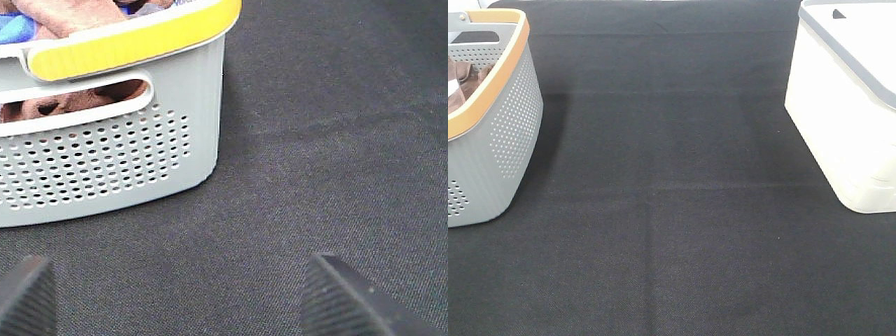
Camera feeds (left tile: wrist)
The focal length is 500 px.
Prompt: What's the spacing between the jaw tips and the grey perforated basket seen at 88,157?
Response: It measures 0.251m.

